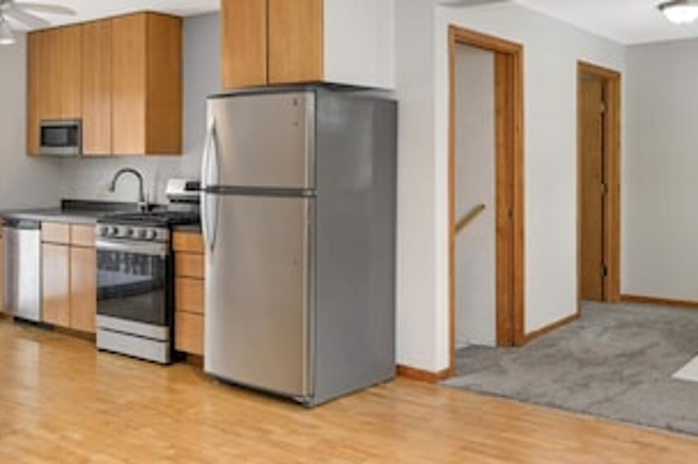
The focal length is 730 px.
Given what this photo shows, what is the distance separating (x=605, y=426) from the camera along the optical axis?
3.56 meters

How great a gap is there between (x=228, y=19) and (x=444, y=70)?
1371 millimetres

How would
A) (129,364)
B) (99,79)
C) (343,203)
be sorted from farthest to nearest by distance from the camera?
(99,79)
(129,364)
(343,203)

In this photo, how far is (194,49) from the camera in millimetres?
5803

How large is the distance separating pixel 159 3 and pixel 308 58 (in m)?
1.88

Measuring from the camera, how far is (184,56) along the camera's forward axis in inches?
232

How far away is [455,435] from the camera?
11.6ft

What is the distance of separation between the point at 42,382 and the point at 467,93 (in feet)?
10.8

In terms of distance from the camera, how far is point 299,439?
11.8ft

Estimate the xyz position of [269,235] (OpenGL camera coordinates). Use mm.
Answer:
(-413, -5, -4084)

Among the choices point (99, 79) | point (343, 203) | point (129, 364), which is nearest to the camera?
point (343, 203)

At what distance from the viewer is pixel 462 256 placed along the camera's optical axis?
17.6ft

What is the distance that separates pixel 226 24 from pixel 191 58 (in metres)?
1.40

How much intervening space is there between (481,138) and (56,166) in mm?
4007

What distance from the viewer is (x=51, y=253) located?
589 cm

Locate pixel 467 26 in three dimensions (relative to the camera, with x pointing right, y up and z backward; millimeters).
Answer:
(739, 1280, -4356)

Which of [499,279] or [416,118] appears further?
[499,279]

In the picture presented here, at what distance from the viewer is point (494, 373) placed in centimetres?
448

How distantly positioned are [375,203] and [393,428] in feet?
4.14

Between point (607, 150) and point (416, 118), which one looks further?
point (607, 150)

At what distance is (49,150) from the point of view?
6538 mm

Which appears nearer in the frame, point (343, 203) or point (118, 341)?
point (343, 203)

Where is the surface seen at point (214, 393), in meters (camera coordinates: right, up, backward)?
(-0.73, -0.90, -4.37)
